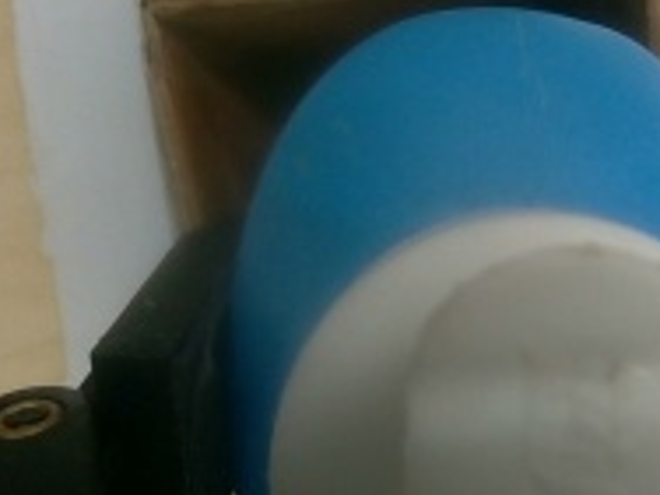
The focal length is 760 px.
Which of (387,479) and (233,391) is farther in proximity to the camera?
(233,391)

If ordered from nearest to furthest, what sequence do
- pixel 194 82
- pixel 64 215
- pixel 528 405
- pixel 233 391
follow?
pixel 528 405
pixel 233 391
pixel 194 82
pixel 64 215

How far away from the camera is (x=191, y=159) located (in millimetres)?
159

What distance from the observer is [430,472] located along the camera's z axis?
0.058 meters

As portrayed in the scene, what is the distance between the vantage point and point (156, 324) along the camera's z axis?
0.080m

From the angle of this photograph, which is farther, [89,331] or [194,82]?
[89,331]

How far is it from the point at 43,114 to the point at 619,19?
10.44 inches

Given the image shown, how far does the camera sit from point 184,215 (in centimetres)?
15.7

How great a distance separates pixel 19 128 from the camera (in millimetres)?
355

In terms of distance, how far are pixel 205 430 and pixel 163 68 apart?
8.9cm

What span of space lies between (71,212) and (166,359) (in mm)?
286

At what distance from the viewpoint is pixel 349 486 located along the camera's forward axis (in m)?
0.061

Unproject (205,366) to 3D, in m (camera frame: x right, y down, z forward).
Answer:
(-0.013, 0.012, 0.080)

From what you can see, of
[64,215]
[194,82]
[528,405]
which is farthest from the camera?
[64,215]

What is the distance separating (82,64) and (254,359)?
0.937 ft

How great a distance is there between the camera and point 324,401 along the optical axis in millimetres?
63

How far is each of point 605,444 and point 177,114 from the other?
11.8 cm

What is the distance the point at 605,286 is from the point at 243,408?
0.042 m

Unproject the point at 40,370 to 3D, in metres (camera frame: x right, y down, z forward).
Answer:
(-0.133, 0.057, 0.366)

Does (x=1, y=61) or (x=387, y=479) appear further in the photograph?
(x=1, y=61)

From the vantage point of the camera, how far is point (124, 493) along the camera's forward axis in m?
0.078

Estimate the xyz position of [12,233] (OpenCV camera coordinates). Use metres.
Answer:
(-0.145, -0.007, 0.363)

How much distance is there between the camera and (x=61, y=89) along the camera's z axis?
1.108 feet
